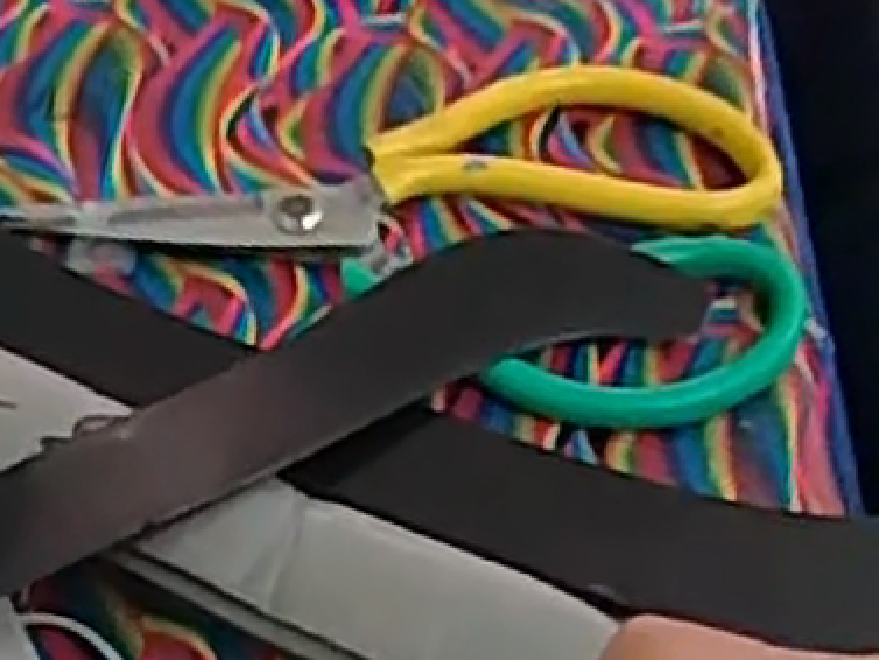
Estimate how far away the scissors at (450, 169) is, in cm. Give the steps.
Opposite edges: (5, 214), (804, 336)
True size across the view ≈ 19.6 cm
Apparent size = √((804 − 5)² + (336 − 214)²) = 808 px
Focal length ≈ 1730 px
Distance = focal length × true size / apparent size = 1730 × 19.6 / 808 = 42.0 cm
